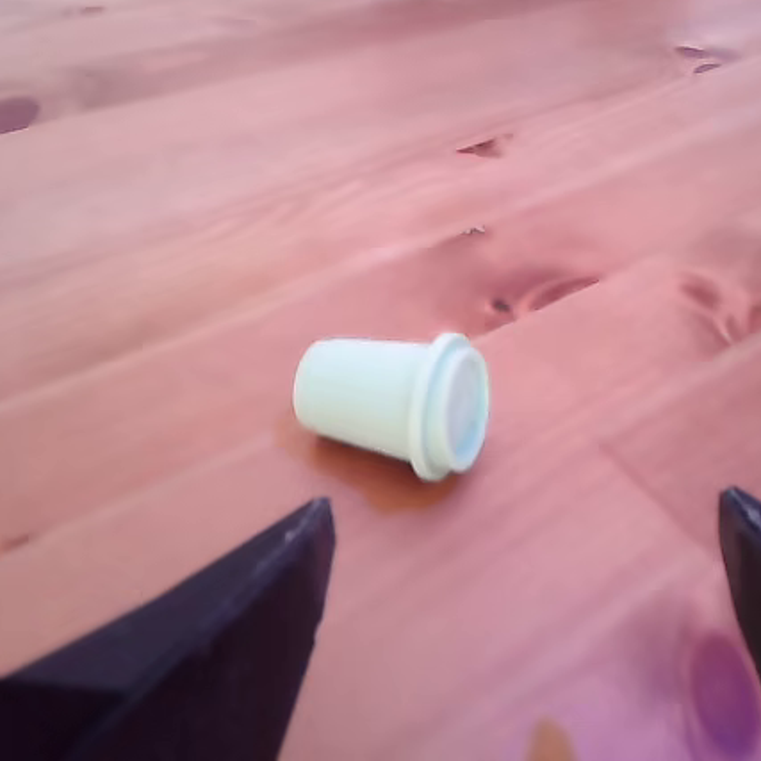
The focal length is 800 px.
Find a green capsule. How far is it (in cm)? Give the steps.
Location: (398, 403)
Edges: (294, 407), (489, 407)
Span in pixels = 489 - 294 = 195 px
Actual span ≈ 5.0 cm
Distance = focal length · actual span / span in pixels = 800 · 5.0 / 195 = 20.5 cm
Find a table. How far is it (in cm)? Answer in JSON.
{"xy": [184, 173], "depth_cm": 29.7}
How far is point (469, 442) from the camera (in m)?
0.206
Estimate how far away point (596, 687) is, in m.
0.173
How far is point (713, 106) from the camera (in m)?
0.367
